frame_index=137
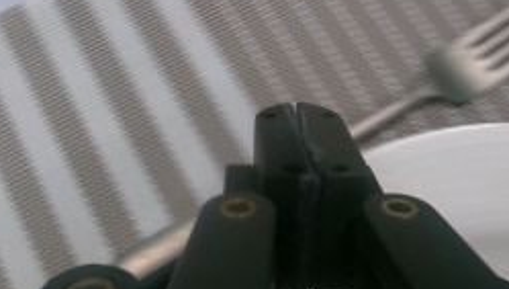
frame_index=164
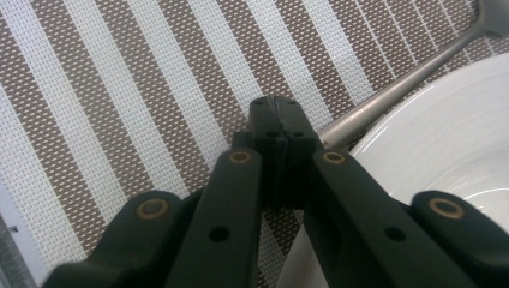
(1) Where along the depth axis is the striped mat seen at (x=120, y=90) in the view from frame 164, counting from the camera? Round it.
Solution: 11 cm
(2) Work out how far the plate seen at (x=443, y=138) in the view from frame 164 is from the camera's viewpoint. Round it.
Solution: 11 cm
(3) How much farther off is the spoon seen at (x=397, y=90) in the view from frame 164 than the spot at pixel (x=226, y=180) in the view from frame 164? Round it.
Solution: 5 cm
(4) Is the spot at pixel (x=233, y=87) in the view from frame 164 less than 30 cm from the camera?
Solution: Yes
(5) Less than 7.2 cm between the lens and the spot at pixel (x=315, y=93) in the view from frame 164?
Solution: No
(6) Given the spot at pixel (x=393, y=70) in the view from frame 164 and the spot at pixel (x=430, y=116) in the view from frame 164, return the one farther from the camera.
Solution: The spot at pixel (x=393, y=70) in the view from frame 164
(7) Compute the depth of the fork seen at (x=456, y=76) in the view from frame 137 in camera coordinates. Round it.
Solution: 18 cm
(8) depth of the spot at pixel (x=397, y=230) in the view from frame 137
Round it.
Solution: 7 cm
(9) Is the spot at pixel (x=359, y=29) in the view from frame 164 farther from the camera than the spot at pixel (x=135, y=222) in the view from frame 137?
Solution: No
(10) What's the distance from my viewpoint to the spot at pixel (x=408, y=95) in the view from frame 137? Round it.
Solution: 17 cm
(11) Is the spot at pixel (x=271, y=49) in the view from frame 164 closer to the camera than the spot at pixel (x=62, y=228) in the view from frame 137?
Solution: Yes
